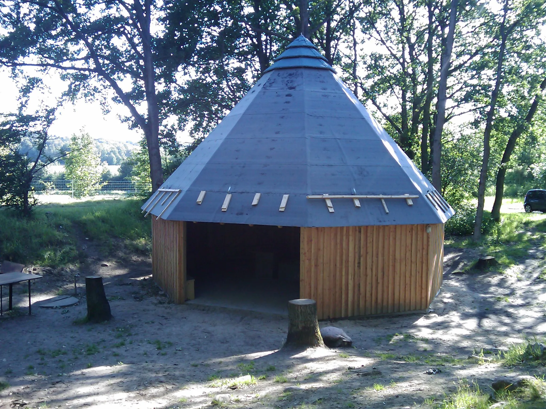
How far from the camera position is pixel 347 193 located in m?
10.4

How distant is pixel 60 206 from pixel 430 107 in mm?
21655

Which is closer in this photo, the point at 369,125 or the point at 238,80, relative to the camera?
the point at 369,125

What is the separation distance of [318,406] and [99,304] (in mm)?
6911

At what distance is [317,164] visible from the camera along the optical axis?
10883 mm

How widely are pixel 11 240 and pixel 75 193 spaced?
25.2 metres

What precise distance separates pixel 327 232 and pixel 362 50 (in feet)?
62.6

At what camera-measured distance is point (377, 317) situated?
34.4 feet

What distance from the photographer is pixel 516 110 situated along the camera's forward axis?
67.1ft

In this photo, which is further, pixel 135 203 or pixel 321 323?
pixel 135 203

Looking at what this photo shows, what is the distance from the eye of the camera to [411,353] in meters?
8.12

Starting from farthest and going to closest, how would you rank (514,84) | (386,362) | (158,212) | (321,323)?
1. (514,84)
2. (158,212)
3. (321,323)
4. (386,362)

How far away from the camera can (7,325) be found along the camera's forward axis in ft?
32.1

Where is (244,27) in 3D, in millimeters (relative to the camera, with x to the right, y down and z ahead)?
(-1560, -9537, 22891)

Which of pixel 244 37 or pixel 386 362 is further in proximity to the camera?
pixel 244 37

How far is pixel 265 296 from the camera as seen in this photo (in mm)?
12344

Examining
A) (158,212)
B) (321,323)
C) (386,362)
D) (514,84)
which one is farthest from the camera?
(514,84)

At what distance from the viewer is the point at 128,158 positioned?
34906 millimetres

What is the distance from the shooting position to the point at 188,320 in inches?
407

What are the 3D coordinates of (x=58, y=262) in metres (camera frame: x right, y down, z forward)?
(-7.75, 2.09, 15.37)

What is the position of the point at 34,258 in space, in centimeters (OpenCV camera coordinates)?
(-847, 192, 1509)

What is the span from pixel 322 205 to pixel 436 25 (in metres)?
18.4

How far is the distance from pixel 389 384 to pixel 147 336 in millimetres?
5588
